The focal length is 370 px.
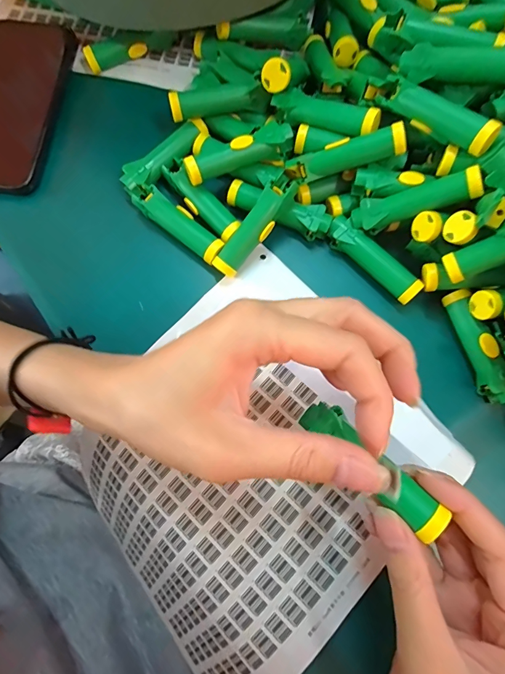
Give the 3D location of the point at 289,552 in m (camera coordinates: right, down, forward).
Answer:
(0.023, 0.135, 0.230)

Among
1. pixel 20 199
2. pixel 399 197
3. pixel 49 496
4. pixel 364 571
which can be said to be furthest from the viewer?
pixel 49 496

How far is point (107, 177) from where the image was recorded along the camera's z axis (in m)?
0.335

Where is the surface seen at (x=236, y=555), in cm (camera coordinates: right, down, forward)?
(-1.0, 13.9, 23.3)

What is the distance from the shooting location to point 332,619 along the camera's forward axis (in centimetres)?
22.1

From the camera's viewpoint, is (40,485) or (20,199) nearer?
(20,199)

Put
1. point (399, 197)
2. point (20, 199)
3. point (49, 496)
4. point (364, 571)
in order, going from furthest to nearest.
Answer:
point (49, 496), point (20, 199), point (399, 197), point (364, 571)

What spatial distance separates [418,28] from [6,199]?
333mm

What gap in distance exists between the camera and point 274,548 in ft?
0.760

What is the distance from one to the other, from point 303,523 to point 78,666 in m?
0.216

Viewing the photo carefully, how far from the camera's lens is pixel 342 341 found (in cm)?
14.6

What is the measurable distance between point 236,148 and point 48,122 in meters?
0.182

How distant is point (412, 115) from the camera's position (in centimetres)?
24.8

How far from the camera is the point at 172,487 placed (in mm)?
247

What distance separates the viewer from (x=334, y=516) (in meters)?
0.235

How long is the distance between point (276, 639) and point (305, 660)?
0.065 feet

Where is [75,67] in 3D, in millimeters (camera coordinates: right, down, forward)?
(-159, -242, 330)

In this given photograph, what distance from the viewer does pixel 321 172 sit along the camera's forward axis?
266 mm

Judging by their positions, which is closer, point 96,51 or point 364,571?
point 364,571

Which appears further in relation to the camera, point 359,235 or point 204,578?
point 359,235

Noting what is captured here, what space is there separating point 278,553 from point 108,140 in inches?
14.05

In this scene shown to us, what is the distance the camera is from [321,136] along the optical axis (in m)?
0.273

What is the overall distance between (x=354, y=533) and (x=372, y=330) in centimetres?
14.4
